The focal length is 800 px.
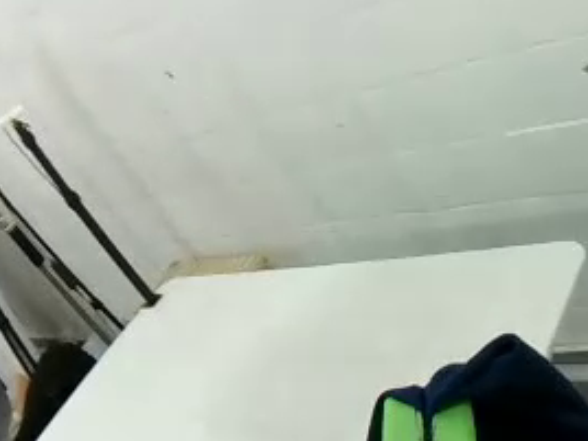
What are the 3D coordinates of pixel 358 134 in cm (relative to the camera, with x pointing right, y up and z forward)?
(16.2, 21.7, 200.1)

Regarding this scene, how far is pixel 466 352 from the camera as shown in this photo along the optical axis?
1189 millimetres

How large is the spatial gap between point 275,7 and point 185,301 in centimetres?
72.5

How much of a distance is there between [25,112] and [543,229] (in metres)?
1.867

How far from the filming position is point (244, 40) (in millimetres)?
1987

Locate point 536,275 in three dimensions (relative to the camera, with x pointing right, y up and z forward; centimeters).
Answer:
(38.7, -9.0, 123.2)

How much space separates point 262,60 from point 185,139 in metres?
0.485

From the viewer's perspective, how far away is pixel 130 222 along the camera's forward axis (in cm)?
289.3

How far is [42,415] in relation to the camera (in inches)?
112.24

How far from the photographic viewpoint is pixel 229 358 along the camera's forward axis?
5.092 ft

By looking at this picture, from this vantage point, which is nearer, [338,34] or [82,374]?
[338,34]

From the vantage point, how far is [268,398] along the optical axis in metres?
1.376

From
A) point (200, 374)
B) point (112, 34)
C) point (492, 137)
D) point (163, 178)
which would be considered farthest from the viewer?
point (163, 178)

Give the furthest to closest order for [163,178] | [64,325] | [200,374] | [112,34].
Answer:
1. [64,325]
2. [163,178]
3. [112,34]
4. [200,374]

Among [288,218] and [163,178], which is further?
[163,178]

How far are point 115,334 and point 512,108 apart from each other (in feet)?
5.267

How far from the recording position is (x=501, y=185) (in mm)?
1867

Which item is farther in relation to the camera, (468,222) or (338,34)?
(468,222)

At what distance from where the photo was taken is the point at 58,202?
120.91 inches

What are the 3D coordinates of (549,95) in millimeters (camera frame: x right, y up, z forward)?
(544, 271, 1626)

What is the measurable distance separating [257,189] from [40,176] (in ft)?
3.621

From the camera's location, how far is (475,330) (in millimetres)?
1211

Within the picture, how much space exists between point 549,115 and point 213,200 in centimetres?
119.9
